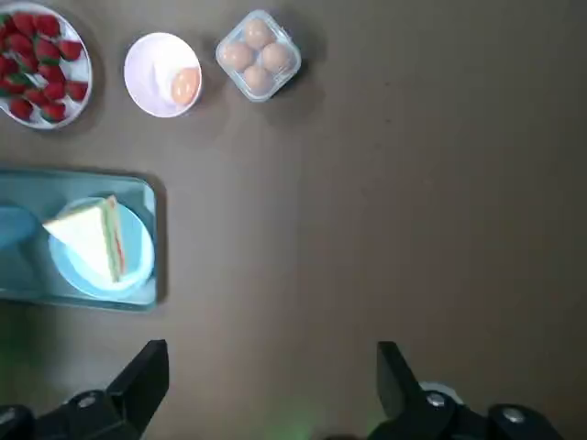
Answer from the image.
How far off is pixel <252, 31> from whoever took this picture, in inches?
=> ~19.4 inches
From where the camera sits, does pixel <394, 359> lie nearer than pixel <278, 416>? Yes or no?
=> yes
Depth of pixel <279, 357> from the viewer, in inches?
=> ~26.5 inches
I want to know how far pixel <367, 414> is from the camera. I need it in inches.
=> ~27.2 inches
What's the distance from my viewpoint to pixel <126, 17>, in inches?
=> ~21.5 inches
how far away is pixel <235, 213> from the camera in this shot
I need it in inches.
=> ~24.0 inches
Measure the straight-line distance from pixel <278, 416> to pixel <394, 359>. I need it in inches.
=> ~26.8 inches
